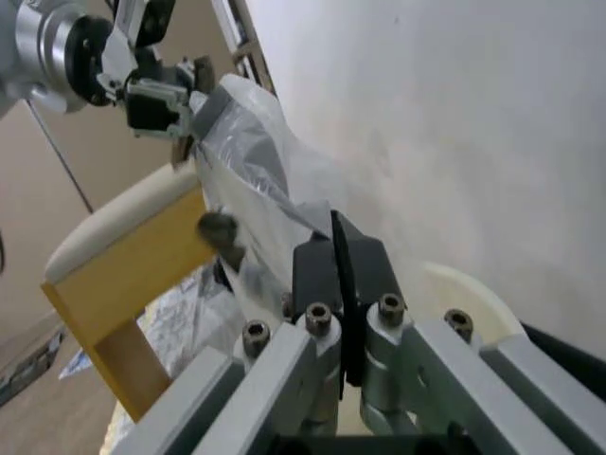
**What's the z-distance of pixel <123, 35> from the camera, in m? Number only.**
0.281

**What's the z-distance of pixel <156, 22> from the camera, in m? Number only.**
0.286

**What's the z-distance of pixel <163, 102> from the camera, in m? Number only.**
0.290

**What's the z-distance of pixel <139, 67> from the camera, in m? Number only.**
0.297

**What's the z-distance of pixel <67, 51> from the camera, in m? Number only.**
0.306

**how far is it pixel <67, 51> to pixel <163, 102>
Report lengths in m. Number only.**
0.114

